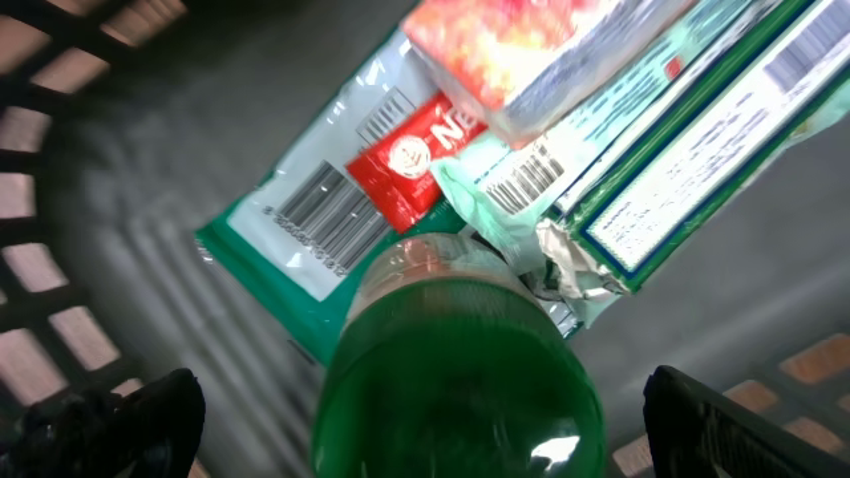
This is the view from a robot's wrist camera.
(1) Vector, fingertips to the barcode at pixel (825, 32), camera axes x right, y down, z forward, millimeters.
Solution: [101, -86, 12]
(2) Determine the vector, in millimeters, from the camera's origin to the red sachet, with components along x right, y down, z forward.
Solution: [5, -39, 154]
